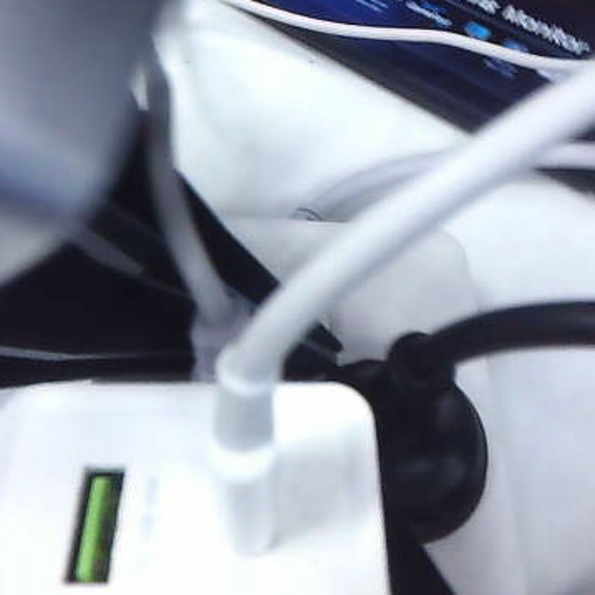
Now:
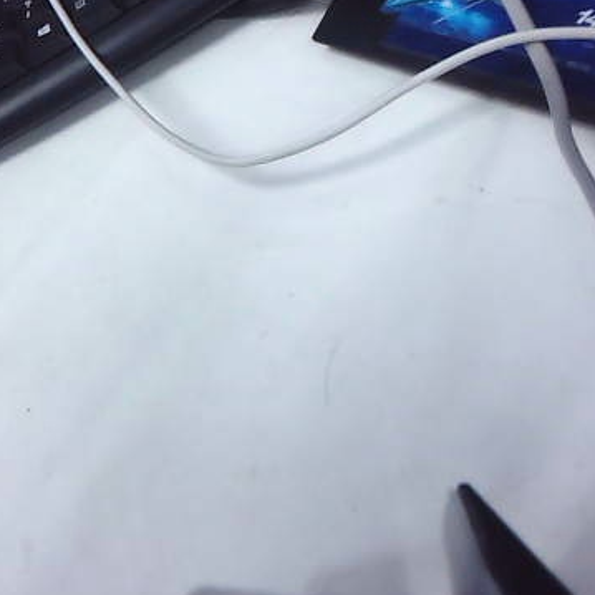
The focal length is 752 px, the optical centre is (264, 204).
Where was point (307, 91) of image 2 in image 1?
out of view
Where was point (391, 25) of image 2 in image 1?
out of view
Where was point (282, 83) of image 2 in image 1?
out of view
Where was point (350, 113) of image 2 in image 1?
out of view
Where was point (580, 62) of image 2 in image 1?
out of view
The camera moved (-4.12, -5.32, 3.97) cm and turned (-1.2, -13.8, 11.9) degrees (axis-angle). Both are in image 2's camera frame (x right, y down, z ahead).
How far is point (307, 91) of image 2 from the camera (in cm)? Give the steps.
In image 1: out of view, so can't triangulate
Depth ≈ 29.1 cm
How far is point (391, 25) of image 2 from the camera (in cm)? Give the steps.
In image 1: out of view, so can't triangulate
Depth ≈ 26.9 cm
